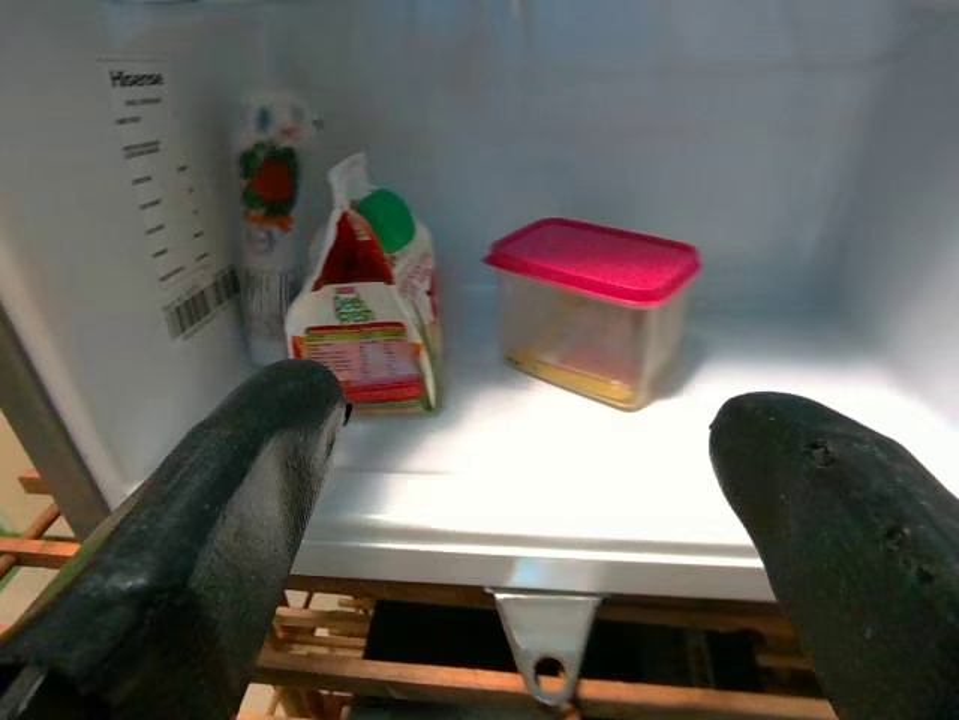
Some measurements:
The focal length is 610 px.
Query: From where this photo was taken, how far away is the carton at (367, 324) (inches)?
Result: 11.0 in.
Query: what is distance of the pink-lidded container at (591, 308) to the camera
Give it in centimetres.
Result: 27.6 cm.
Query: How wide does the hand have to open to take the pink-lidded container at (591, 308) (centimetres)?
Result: 9.1 cm.
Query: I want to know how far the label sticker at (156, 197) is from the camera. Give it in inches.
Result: 10.2 in.
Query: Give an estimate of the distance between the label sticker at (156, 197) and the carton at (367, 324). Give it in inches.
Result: 4.1 in.
